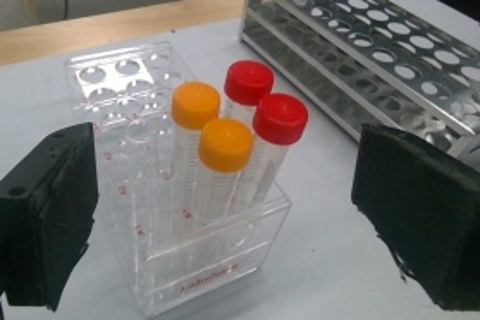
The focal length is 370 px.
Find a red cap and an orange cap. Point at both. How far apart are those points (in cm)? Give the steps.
Red cap: pixel (283, 114), depth ≈ 14.6 cm
Orange cap: pixel (226, 138), depth ≈ 14.3 cm
Gap in the image plane ≈ 2.5 cm
Depth gap = 14.6 - 14.3 = 0.3 cm
Distance = √(gap in the image plane² + depth gap²) = √(2.5² + 0.3²) = 2.5 cm
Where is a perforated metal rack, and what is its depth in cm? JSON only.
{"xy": [384, 69], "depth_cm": 26.9}
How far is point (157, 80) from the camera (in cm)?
24.7
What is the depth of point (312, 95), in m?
0.34
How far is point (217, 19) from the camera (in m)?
0.49
